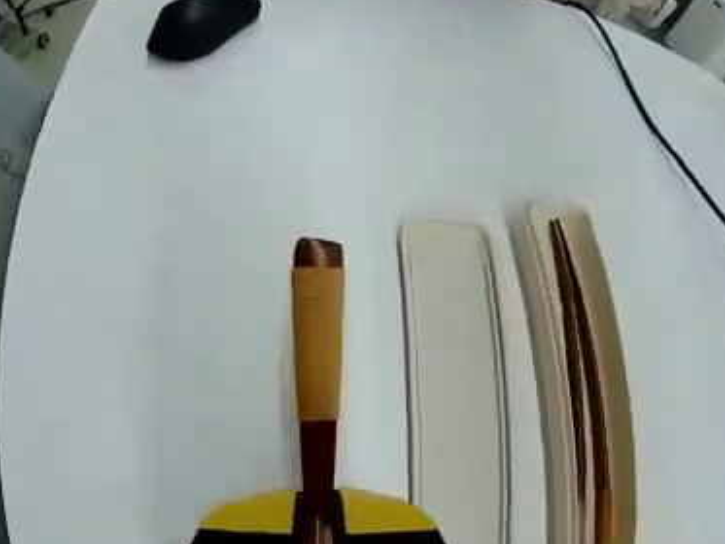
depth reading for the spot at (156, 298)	20.2 centimetres
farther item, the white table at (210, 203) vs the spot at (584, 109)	the spot at (584, 109)
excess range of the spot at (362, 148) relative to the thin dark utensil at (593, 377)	4.7 centimetres
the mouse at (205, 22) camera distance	26.0 centimetres
